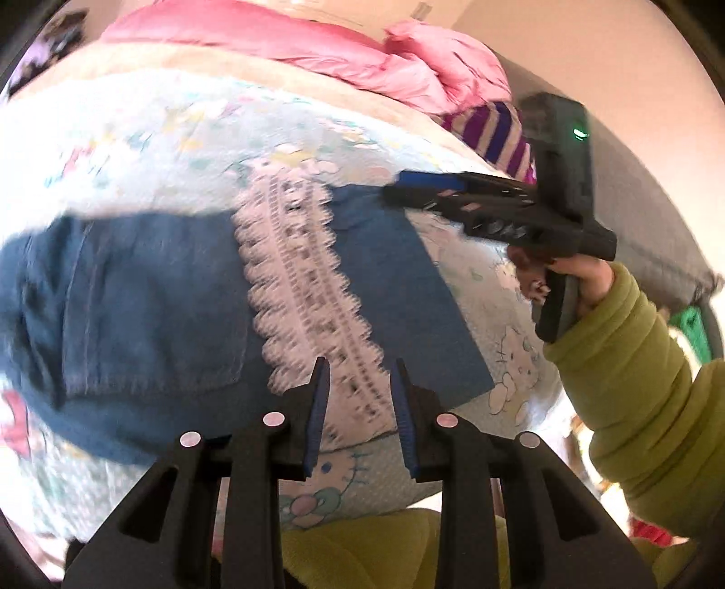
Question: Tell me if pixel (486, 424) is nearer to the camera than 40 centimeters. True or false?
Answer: True

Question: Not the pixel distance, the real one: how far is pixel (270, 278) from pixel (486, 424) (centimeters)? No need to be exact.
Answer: About 23 centimeters

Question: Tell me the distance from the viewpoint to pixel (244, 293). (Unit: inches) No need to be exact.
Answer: About 7 inches

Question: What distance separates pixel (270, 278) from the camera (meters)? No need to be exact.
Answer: About 0.19 meters

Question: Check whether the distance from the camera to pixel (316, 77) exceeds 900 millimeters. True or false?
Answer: False

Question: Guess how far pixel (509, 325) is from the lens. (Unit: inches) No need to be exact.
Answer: About 12 inches

